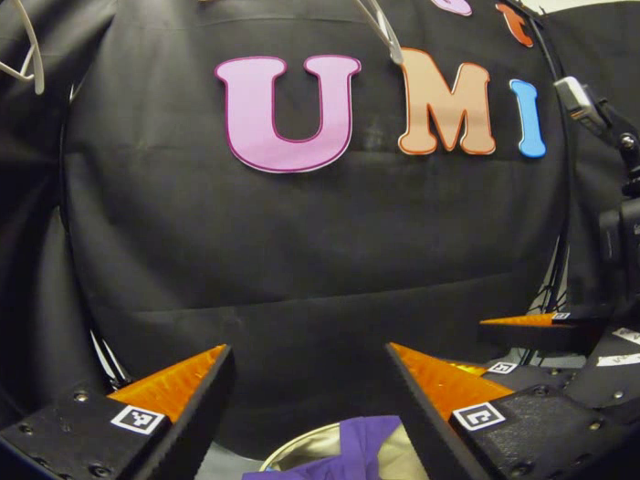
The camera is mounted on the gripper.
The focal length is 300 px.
Which sits further from the lens, the spot at <69, 212> or the spot at <409, 276>?
The spot at <409, 276>.
Estimate how far the spot at <276, 167> lies from the spot at <550, 201> in the physical scene. Report lengths in centimetres.
77.0 cm.
Compute the depth of the spot at <123, 235> in camera coordinates. Report lengths in centimetres.
43.7 cm.
need distance the spot at <123, 235> to the spot at <150, 162>
Report lengths in centimetres.
15.7 cm.
How far into the scene is the spot at <276, 167>, counting from the camera? Report lengths in centimetres.
50.2 cm.
